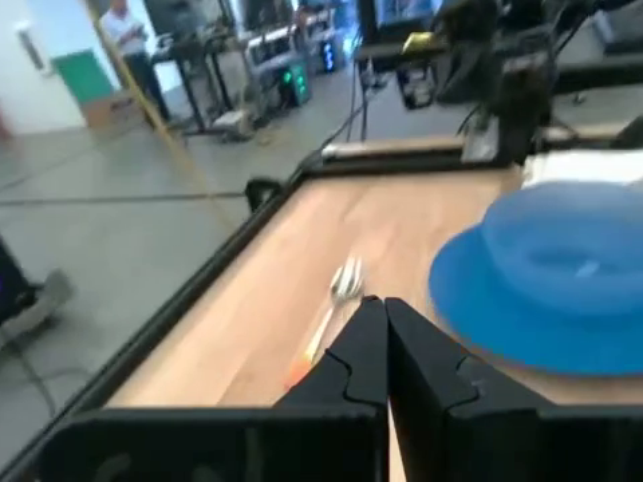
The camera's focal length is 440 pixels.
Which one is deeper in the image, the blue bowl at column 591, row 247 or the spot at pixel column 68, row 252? The spot at pixel column 68, row 252
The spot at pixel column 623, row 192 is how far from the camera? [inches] 15.8 in
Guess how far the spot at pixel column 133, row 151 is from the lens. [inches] 186.9 in
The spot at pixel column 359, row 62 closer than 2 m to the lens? Yes
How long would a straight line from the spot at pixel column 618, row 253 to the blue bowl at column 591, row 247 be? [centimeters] 2.4 cm
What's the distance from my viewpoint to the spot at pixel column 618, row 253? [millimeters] 406 mm
